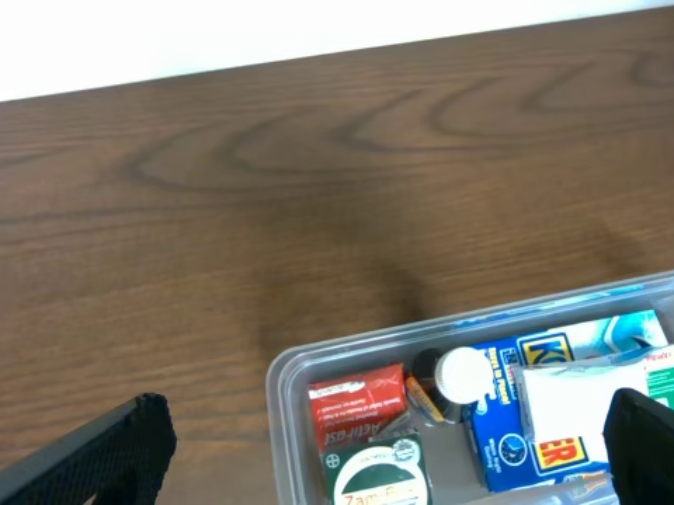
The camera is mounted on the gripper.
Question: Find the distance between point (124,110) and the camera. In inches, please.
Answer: 17.8 inches

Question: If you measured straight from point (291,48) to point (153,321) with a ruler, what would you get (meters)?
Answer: 0.289 meters

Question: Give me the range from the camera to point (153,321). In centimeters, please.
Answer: 37.7 centimeters

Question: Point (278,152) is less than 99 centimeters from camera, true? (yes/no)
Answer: yes

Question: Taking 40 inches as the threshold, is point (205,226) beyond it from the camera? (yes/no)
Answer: no

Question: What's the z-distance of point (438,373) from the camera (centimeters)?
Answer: 25.2 centimeters

